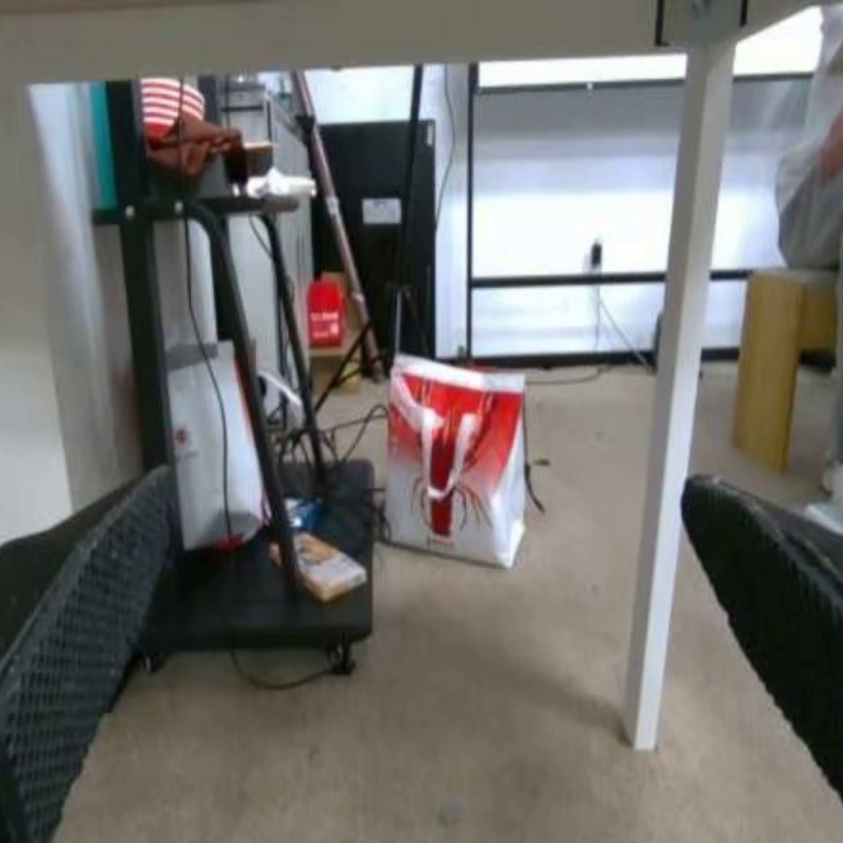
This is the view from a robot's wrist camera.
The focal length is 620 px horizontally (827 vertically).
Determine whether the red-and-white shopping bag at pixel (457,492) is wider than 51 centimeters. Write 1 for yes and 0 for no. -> 0
